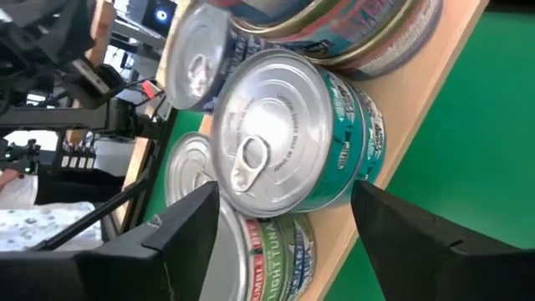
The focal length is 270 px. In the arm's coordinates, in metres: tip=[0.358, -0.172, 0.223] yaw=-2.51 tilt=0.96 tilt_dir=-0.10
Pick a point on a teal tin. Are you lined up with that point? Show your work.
Teal tin: pixel (292, 143)
Spot straight below the gripper: (317, 198)
Error right in the image ~ -0.010 m
Error up in the image ~ 0.026 m
Image right, in the arm's axes = (cos(yaw), sin(yaw)) = (cos(-2.51), sin(-2.51)) = (-0.807, -0.590)
Image up, in the arm's axes = (-sin(yaw), cos(yaw)) = (0.590, -0.807)
Move = error right * image right + error up * image up = -0.010 * (-0.807, -0.590) + 0.026 * (0.590, -0.807) = (0.023, -0.015) m
Goal = tip + move = (0.358, -0.172) + (0.023, -0.015) = (0.381, -0.187) m
Length of the move = sqrt(0.023**2 + (-0.015)**2) = 0.027 m
Lined up (within 0.02 m)? 0.027 >= 0.02, so no
